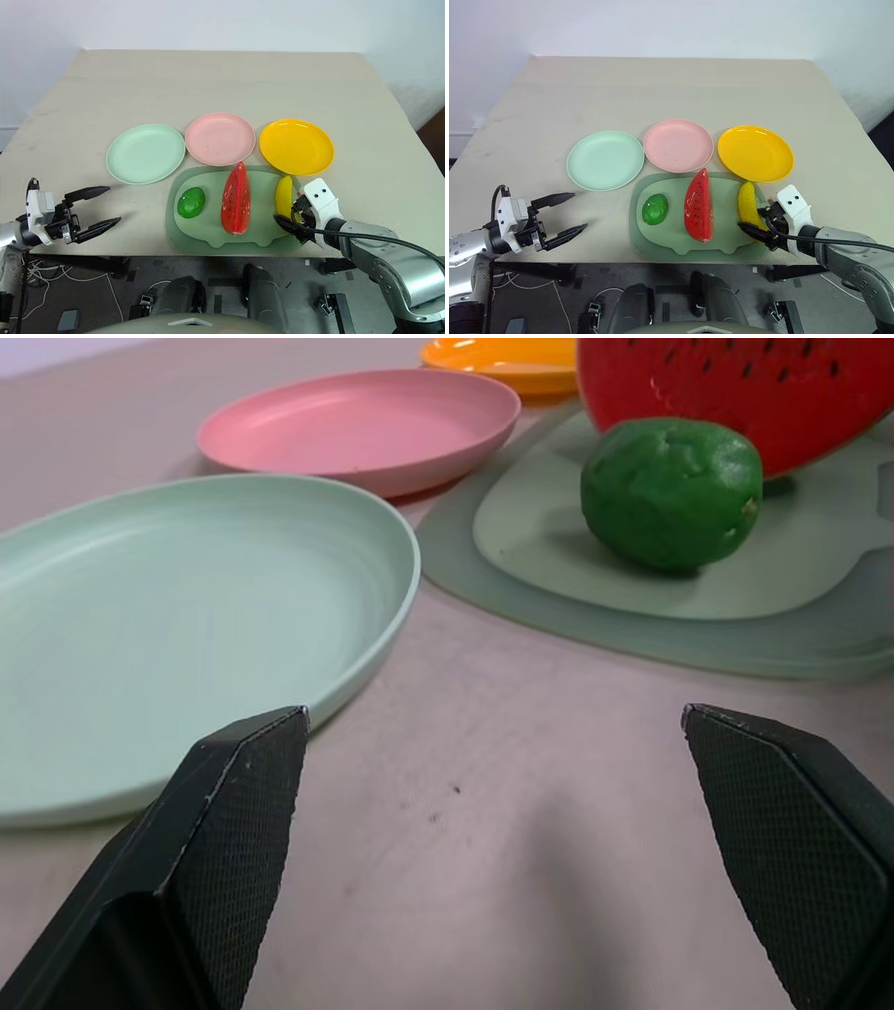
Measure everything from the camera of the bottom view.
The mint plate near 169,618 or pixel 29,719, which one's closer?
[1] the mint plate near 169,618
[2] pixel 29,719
2
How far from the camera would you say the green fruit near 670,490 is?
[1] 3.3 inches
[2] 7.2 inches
2
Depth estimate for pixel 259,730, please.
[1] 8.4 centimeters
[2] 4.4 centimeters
1
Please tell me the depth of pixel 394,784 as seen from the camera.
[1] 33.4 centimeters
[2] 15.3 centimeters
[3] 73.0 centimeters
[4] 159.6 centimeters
2
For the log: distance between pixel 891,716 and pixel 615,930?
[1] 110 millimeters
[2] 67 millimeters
1
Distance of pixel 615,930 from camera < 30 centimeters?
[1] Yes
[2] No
1
